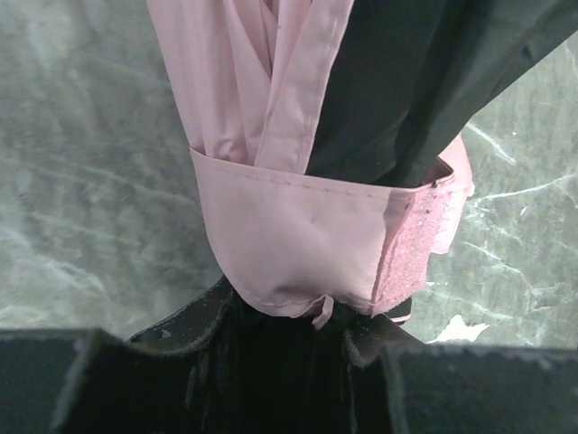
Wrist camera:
farther from lens, the point at 141,60 or the point at 282,83 - The point at 141,60.
range to the point at 168,197 - 13.7cm.
distance from camera to the point at 302,252 - 7.9cm.
the point at 468,212 behind the point at 353,64 (depth) - 13.0cm.
the point at 574,316 distance from lens - 26.1cm.
